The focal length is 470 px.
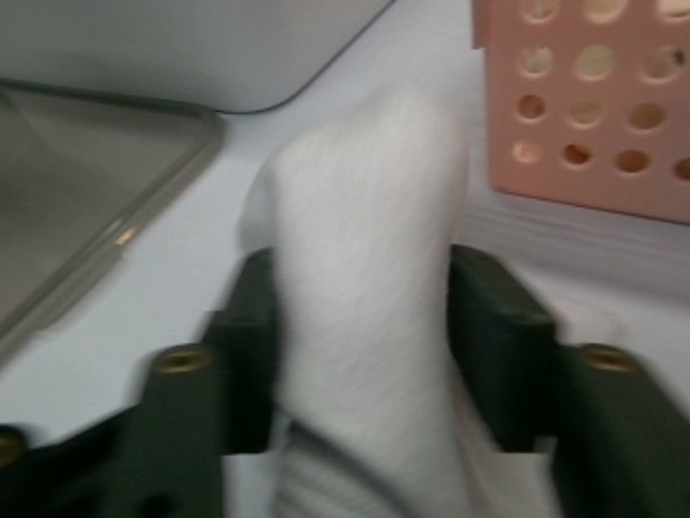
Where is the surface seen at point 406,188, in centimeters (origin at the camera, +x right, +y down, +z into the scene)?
(1.3, -1.5, 9.8)

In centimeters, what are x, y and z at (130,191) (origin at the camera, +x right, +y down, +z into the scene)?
(-10.4, -3.3, 22.2)

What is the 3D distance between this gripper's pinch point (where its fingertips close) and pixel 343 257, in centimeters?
2.2

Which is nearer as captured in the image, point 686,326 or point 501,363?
point 501,363

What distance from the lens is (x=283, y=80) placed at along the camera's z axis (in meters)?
0.242

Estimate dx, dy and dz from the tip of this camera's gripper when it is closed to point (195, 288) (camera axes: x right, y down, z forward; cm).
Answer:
(-6.1, 0.2, 6.0)

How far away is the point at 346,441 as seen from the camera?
8.1 cm

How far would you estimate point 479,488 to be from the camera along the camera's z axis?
0.278 ft

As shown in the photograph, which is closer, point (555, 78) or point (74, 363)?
point (555, 78)

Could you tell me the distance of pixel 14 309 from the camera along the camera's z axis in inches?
7.06

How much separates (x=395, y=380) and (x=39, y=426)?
4.82 inches

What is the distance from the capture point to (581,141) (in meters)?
0.144

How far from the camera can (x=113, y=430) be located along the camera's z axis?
61mm

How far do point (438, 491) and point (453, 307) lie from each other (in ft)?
0.114

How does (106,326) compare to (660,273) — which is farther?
(106,326)

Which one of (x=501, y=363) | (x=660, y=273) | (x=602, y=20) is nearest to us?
(x=501, y=363)

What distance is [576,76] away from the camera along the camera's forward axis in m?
0.130

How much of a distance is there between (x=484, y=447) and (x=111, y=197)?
20.3cm

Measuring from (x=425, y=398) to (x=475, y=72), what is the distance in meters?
0.203

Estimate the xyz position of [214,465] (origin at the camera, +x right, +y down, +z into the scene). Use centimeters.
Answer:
(-1.4, 2.2, 5.0)

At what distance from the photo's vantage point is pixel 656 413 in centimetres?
5.9

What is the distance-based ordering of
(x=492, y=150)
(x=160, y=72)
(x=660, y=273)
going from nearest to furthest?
(x=660, y=273) < (x=492, y=150) < (x=160, y=72)

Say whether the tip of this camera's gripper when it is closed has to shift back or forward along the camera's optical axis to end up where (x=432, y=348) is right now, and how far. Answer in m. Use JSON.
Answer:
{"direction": "back", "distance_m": 0.023}

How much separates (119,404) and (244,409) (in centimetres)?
8.5

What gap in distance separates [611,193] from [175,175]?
0.594 feet

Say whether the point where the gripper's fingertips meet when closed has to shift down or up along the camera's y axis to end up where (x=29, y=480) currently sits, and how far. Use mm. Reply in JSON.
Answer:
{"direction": "down", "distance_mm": 17}

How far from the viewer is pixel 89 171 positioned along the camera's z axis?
242 millimetres
